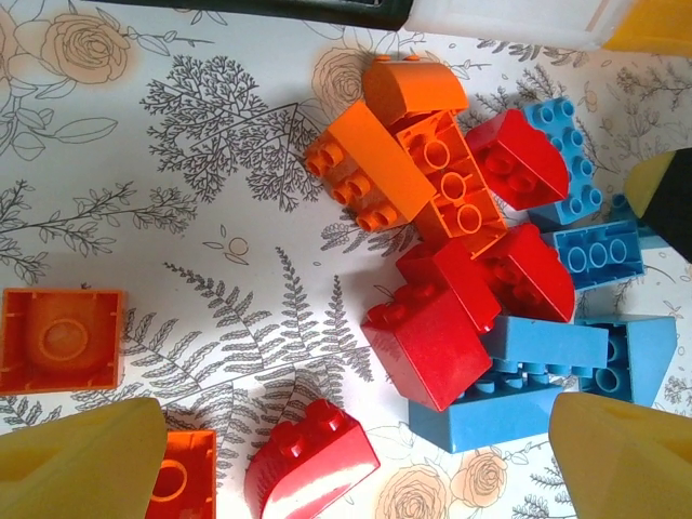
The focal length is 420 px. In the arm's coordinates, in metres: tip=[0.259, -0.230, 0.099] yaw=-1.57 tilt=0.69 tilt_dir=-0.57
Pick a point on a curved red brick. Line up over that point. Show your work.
Curved red brick: at (308, 460)
Where the gripper would land: (270, 367)
Offset right in the picture ≈ 0.006 m
Offset up in the picture ≈ -0.028 m
Picture right, in the arm's axes = (cos(yaw), sin(yaw)) = (cos(-1.57), sin(-1.57)) = (0.001, -1.000)
Picture up, in the arm's axes = (-sin(yaw), cos(yaw)) = (1.000, 0.001)
Move = offset right * picture right + offset up * picture up = 0.006 * (0.001, -1.000) + (-0.028) * (1.000, 0.001) = (-0.028, -0.006) m
Target = tip + move = (0.259, -0.230) + (-0.028, -0.006) = (0.231, -0.236) m
Length of the move = sqrt((-0.028)^2 + (-0.006)^2) = 0.029 m
Lined up before the move (within 0.02 m)? 0.029 >= 0.02, so no
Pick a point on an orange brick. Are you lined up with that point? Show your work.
Orange brick: at (60, 337)
Where the gripper would land: (270, 367)
Offset right in the picture ≈ -0.070 m
Offset up in the picture ≈ 0.015 m
Picture right, in the arm's axes = (cos(yaw), sin(yaw)) = (cos(-1.57), sin(-1.57)) = (0.001, -1.000)
Picture up, in the arm's axes = (-sin(yaw), cos(yaw)) = (1.000, 0.001)
Move = offset right * picture right + offset up * picture up = -0.070 * (0.001, -1.000) + 0.015 * (1.000, 0.001) = (0.015, 0.070) m
Target = tip + move = (0.259, -0.230) + (0.015, 0.070) = (0.274, -0.160) m
Length of the move = sqrt(0.015^2 + 0.070^2) = 0.072 m
Lined up (within 0.02 m)? 0.072 >= 0.02, so no
